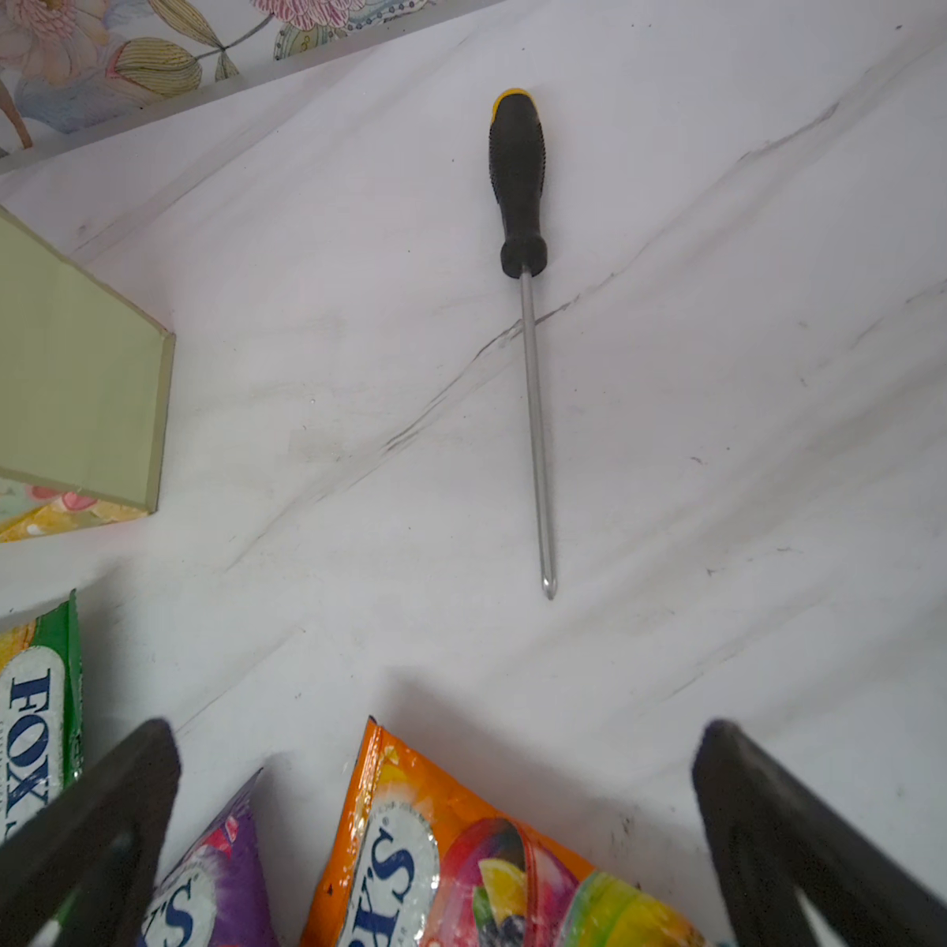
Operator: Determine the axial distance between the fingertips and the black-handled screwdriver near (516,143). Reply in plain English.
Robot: The approach depth from the fingertips to the black-handled screwdriver near (516,143) is about 24.5 cm.
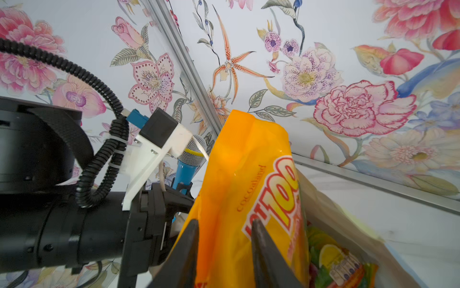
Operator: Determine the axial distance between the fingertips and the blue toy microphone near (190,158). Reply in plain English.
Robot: The approach depth from the fingertips to the blue toy microphone near (190,158) is about 17.1 cm.
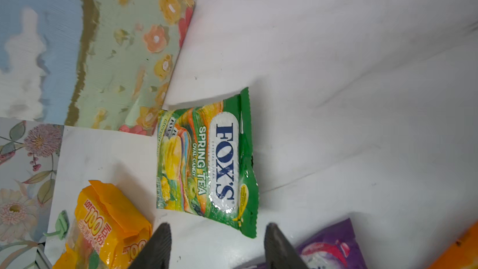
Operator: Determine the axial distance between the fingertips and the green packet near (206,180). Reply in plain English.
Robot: The approach depth from the fingertips to the green packet near (206,180) is about 10.2 cm.
